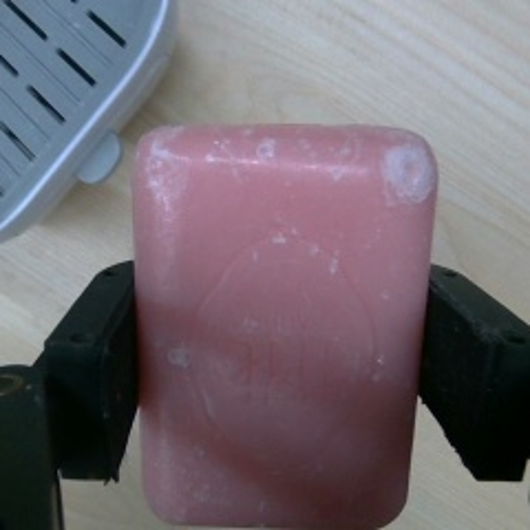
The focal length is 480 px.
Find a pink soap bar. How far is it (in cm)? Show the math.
Pixel: (283, 208)
Edge pixels: (140, 326), (420, 326)
Size in pixels = 420 − 140 = 280 px
Physical size ≈ 4.8 cm
Depth = focal length × physical size ÷ size in pixels = 480 × 4.8 ÷ 280 = 8.2 cm
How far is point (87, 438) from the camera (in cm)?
7.3
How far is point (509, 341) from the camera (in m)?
0.070
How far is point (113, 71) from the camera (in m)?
0.159
